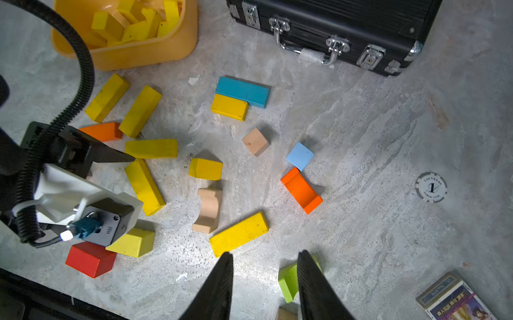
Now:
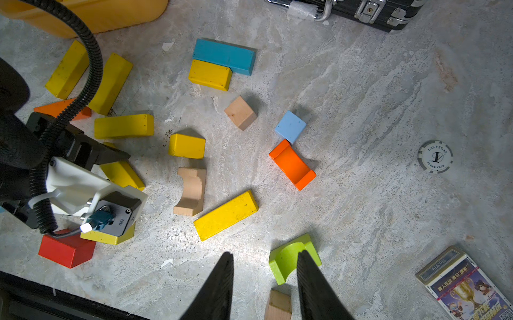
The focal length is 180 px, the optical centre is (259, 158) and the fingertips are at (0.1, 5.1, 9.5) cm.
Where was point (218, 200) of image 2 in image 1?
[231, 219]
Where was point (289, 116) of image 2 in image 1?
[299, 147]
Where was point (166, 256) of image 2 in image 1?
[181, 270]
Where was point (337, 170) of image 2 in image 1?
[342, 196]
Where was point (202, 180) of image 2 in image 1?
[218, 200]
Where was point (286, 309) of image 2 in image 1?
out of view
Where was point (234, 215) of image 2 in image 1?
[247, 234]
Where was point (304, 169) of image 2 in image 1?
[311, 194]
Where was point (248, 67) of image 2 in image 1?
[263, 101]
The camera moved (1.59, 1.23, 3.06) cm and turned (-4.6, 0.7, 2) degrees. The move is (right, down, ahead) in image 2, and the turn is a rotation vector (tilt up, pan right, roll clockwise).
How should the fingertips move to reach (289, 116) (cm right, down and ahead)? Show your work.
In image 1: (299, 147)
Lens distortion: small, but non-square pixels can throw off triangulation
Depth by eye ≈ 23.5 cm
Right of the camera ≈ 4.0 cm
Down from the camera ≈ -5.1 cm
Offset = (right, down, depth) − fingertips = (4.0, -5.1, 23.5) − (0.1, 5.1, 9.5) = (3.9, -10.2, 14.0) cm
Is that point where the fingertips would close? no
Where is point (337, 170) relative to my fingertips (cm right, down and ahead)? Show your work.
In image 1: (342, 196)
Lens distortion: small
Corrected for the turn = (342, 196) rotated by (4.6, -0.7, -2) degrees = (339, 178)
Disparity in y = 178 − 170 = 8 px, too small to triangulate
Depth by eye ≈ 25.5 cm
Right of the camera = (x − centre x) × depth ÷ focal length = (337 − 259) × 25.5 ÷ 180 = 11.1 cm
Down from the camera = (y − centre y) × depth ÷ focal length = (170 − 158) × 25.5 ÷ 180 = 1.7 cm
Offset = (right, down, depth) − fingertips = (11.1, 1.7, 25.5) − (0.1, 5.1, 9.5) = (11.0, -3.4, 16.0) cm
Is that point where the fingertips would close? no
